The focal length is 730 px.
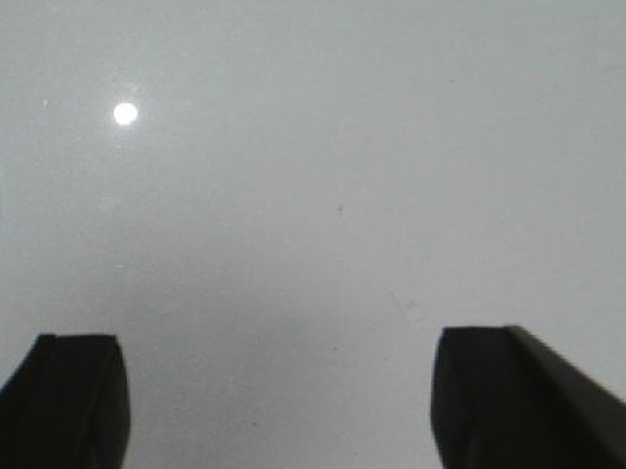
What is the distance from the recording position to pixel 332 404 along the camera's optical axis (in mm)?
361

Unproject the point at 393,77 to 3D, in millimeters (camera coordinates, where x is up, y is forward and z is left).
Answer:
(92, 427, -47)

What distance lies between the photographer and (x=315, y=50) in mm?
433

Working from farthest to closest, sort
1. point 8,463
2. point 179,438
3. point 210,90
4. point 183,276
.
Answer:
point 210,90, point 183,276, point 179,438, point 8,463

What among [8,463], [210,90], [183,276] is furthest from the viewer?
[210,90]

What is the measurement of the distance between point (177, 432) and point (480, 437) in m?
0.286

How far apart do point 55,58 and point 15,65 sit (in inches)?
0.96

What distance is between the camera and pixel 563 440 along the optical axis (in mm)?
90

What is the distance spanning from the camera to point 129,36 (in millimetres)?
435

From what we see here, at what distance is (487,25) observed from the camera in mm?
440

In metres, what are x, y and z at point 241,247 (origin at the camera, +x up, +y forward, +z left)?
(-0.007, 0.388, 0.038)

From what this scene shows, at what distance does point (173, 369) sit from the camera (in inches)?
14.37

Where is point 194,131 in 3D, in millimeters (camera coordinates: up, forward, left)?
(59, 412, 68)

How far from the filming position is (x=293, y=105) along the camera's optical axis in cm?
41.9

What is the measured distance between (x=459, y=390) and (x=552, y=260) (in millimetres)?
308

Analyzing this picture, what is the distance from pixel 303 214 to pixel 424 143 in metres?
0.081

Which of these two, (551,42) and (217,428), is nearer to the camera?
(217,428)

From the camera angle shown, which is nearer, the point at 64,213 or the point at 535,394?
the point at 535,394

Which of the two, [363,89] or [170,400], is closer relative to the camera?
[170,400]

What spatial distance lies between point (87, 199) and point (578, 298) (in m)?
0.263

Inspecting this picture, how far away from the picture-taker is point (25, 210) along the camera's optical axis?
393mm

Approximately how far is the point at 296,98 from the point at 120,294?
0.492ft

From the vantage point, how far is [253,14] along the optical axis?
0.442 m
